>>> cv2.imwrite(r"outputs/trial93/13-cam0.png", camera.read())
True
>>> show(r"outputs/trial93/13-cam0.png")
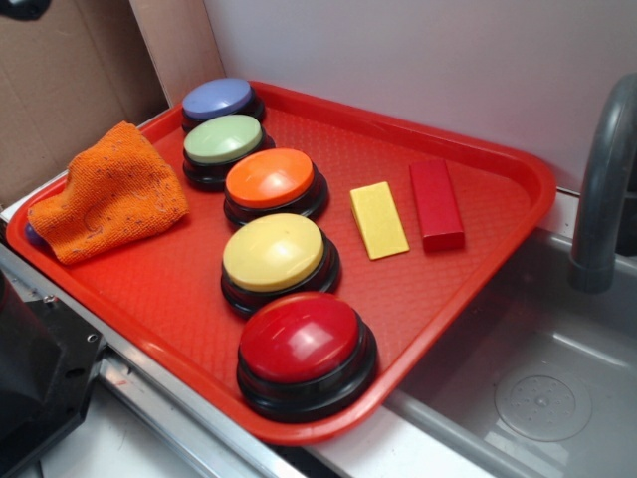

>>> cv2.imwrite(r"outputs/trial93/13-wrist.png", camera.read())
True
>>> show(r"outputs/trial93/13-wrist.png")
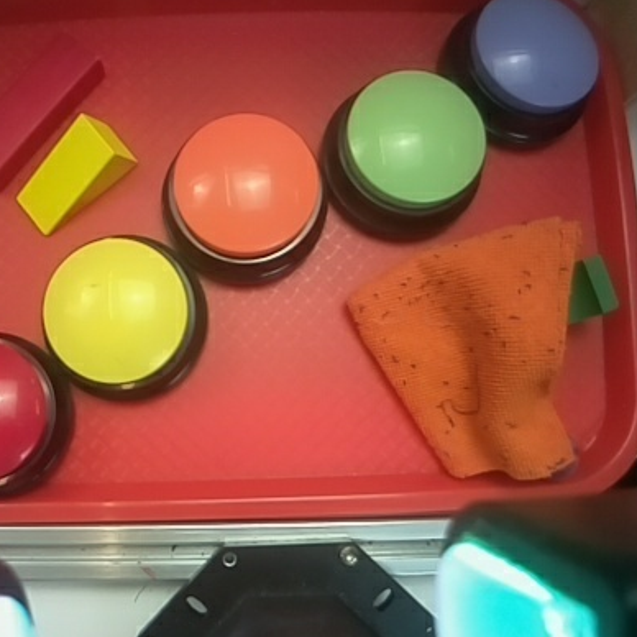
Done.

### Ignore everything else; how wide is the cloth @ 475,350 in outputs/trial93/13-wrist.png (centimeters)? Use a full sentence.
To grasp the cloth @ 475,350 in outputs/trial93/13-wrist.png, the gripper must open about 9.4 cm.

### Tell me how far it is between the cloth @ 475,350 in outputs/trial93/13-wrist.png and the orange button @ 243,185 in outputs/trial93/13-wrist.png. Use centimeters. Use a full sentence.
A string stretched from the cloth @ 475,350 in outputs/trial93/13-wrist.png to the orange button @ 243,185 in outputs/trial93/13-wrist.png would measure 13.8 cm.

